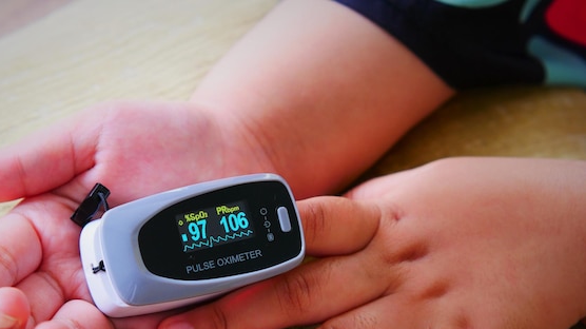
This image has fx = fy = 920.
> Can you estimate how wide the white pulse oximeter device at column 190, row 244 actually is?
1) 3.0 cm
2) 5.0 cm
1
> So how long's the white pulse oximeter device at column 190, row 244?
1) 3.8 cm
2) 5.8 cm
2
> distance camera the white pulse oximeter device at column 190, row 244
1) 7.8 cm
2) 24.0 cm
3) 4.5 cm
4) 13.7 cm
2
